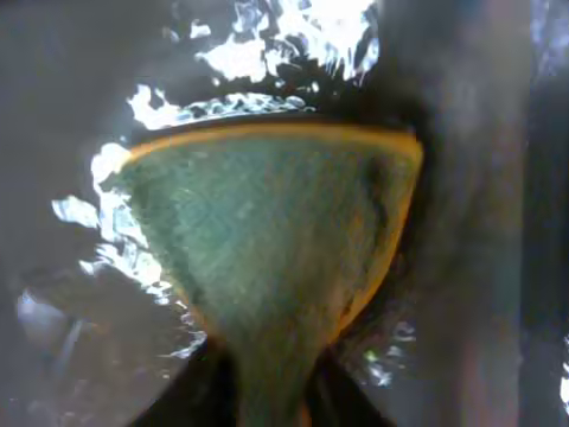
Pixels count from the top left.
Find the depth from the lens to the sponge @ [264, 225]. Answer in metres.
0.080 metres.

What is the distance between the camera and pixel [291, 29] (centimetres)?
7.8 centimetres.

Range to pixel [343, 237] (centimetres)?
8.1 centimetres.

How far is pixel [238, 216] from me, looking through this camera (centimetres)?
8.1 centimetres.

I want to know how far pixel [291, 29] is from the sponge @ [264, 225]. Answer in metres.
0.041 metres.

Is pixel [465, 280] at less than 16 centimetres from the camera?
Yes.

